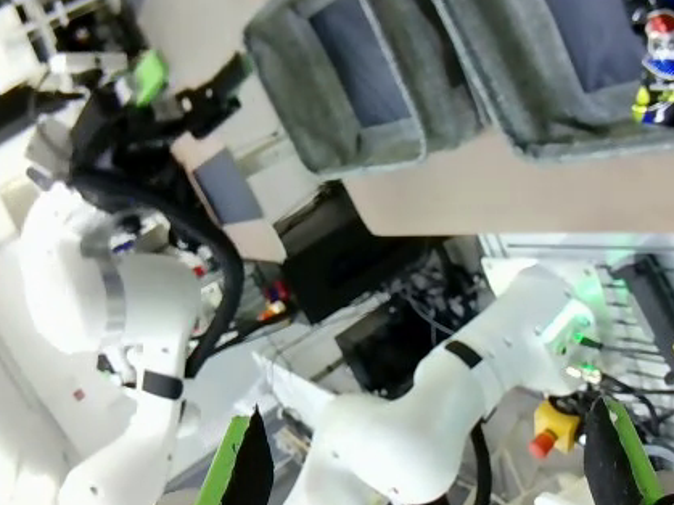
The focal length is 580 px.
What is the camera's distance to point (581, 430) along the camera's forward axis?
0.92 metres

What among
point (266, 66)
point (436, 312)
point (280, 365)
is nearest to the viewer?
point (266, 66)

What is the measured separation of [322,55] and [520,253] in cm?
41.1

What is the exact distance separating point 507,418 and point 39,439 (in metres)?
3.84

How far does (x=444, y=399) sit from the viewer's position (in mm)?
707

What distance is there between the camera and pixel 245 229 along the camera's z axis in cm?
200.0

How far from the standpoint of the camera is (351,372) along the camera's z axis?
2.95m

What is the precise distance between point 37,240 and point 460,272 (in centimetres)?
212.4

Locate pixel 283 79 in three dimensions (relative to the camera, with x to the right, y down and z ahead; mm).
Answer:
(-70, -223, 742)

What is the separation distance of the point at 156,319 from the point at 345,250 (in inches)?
51.38

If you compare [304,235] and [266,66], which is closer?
[266,66]

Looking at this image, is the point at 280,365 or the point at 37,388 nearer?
the point at 280,365

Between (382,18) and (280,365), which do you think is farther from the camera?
(280,365)

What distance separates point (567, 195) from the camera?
522 millimetres

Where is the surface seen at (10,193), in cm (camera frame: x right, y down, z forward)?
(-322.1, -59.5, 520.2)

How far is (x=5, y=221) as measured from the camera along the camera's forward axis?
5.17 metres

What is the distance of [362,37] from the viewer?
65.3 centimetres

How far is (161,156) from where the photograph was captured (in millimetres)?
485

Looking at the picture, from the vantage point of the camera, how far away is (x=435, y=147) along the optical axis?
52.4 cm

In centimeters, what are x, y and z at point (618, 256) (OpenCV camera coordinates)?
(35.3, 0.3, 68.6)

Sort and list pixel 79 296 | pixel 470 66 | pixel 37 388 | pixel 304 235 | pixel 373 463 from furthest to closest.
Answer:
pixel 37 388
pixel 304 235
pixel 373 463
pixel 79 296
pixel 470 66

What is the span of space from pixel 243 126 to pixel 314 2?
261.6 centimetres

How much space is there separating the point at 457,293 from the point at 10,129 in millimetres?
4849
